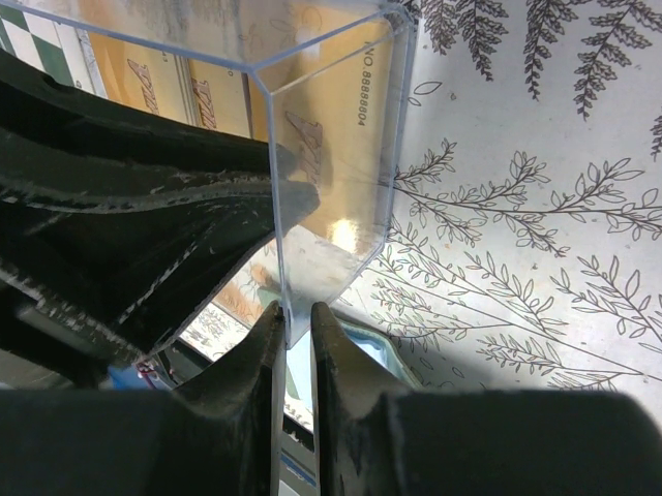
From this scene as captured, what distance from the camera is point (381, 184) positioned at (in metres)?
0.163

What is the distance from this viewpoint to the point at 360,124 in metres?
0.145

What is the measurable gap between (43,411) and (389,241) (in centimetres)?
15.8

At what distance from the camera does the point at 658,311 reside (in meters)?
0.132

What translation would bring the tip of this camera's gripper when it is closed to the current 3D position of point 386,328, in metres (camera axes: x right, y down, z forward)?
(0.037, 0.018, 0.066)

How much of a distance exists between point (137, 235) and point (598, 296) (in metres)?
0.136

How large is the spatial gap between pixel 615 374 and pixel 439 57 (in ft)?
0.383

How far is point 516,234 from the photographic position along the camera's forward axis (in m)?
0.145

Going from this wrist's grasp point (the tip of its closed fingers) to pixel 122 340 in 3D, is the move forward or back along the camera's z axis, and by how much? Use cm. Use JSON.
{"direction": "back", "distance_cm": 2.8}

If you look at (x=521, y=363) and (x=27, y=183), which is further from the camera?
(x=521, y=363)

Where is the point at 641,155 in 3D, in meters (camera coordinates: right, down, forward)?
(0.075, -0.022, 0.113)

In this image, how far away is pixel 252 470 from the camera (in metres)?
0.059

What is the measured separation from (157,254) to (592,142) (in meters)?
0.119

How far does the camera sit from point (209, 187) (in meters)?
0.119

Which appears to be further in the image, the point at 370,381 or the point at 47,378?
the point at 47,378

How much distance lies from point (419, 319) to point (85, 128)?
0.479ft

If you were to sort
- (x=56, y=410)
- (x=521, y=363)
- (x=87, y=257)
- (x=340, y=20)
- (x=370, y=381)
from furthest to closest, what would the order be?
(x=521, y=363) → (x=340, y=20) → (x=87, y=257) → (x=370, y=381) → (x=56, y=410)

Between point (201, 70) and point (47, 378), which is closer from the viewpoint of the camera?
point (47, 378)

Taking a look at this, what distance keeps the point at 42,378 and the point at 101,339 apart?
1.8cm

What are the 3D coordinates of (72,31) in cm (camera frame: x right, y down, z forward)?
(-14.3, -12.0, 23.8)

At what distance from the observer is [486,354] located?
0.603ft

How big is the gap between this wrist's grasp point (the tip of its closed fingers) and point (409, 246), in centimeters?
5.4

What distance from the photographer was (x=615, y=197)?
122 mm

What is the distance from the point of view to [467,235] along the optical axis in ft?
0.516

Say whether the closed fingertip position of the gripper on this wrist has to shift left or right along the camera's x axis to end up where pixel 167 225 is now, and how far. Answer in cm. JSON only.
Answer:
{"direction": "left", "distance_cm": 3.4}

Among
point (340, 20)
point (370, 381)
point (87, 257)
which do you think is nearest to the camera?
point (370, 381)

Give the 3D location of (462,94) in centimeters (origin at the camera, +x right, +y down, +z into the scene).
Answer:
(3.8, -4.4, 13.1)
